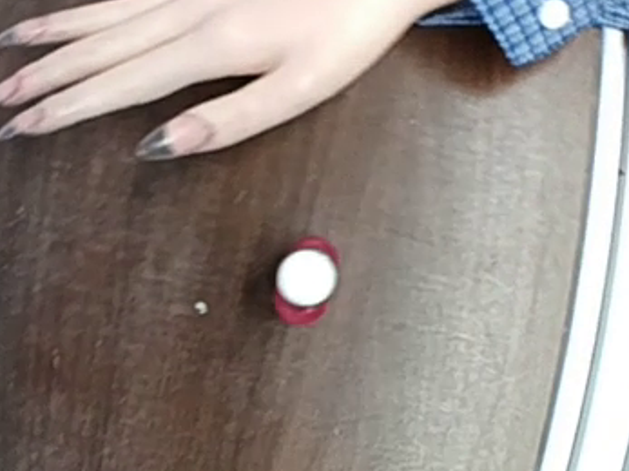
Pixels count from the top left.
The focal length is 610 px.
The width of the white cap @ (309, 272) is 0.8 inches.
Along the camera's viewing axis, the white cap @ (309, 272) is 7.9 inches out.
